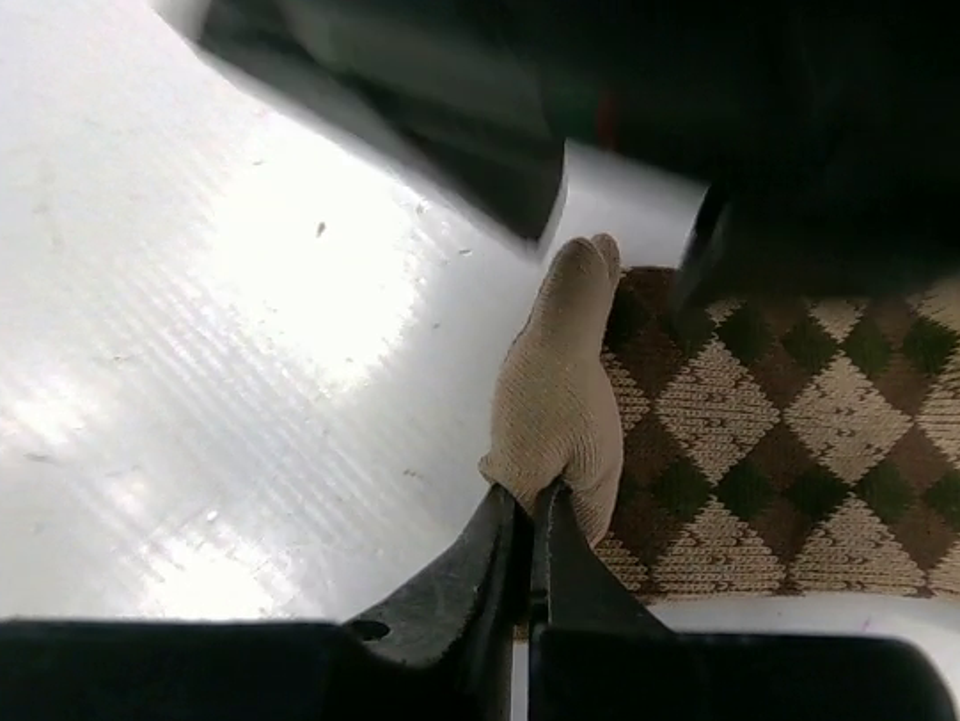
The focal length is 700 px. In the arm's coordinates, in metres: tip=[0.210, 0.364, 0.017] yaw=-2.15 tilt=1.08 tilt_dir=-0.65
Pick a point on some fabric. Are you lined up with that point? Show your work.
Fabric: pixel (854, 446)
Spot straight below the gripper: (528, 505)
Error right in the image ≈ 0.077 m
Error up in the image ≈ 0.014 m
Image right, in the arm's axes = (cos(yaw), sin(yaw)) = (cos(-2.15), sin(-2.15)) = (-0.547, -0.837)
Image up, in the arm's axes = (-sin(yaw), cos(yaw)) = (0.837, -0.547)
Move = error right × image right + error up × image up = 0.077 × (-0.547, -0.837) + 0.014 × (0.837, -0.547) = (-0.030, -0.072) m
Target = tip + move = (0.210, 0.364) + (-0.030, -0.072) = (0.180, 0.292) m
Distance to move = √((-0.030)² + (-0.072)²) = 0.078 m
Lined up (within 0.02 m)? 0.078 ≥ 0.02, so no
